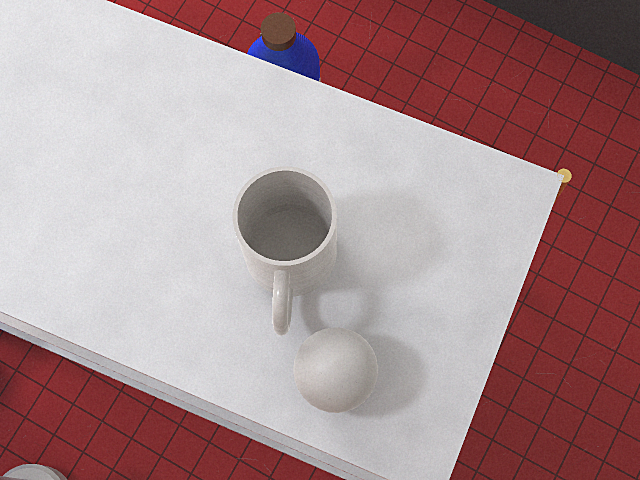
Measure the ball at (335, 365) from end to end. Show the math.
Real size ≈ 5.5 cm
Endpoints: (335, 327), (335, 412)
Size in pixels = 412 − 327 = 85 px
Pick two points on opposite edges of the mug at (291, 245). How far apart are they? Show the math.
Real size ≈ 6.4 cm
Endpoints: (246, 262), (336, 230)
Size in pixels = √((336 − 246)² + (262 − 230)²) = 96 px
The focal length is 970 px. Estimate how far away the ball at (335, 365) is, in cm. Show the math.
Distance = focal length × real size / size in pixels = 970 × 5.5 / 85 = 62.8 cm
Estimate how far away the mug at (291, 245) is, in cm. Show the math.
Distance = focal length × real size / size in pixels = 970 × 6.4 / 96 = 64.7 cm
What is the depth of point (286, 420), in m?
0.672
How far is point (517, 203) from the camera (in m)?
0.713
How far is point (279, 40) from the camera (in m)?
0.828
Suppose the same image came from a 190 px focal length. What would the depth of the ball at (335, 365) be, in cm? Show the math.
Distance = focal length × real size / size in pixels = 190 × 5.5 / 85 = 12.3 cm
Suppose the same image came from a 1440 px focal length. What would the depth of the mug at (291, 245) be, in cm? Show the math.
Distance = focal length × real size / size in pixels = 1440 × 6.4 / 96 = 96.0 cm
